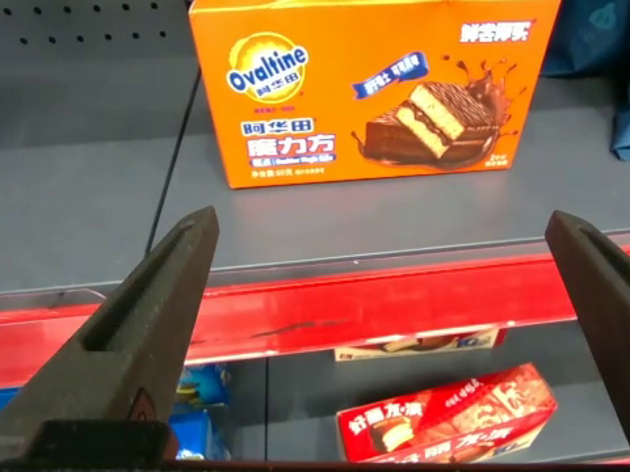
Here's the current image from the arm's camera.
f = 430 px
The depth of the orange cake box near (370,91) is 23 centimeters.
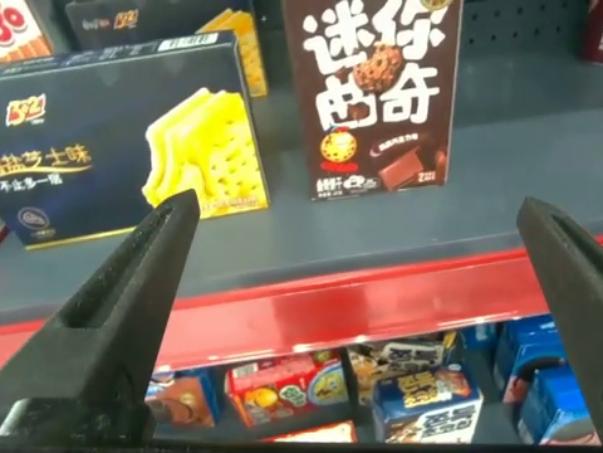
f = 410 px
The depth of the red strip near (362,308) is 23 centimeters.
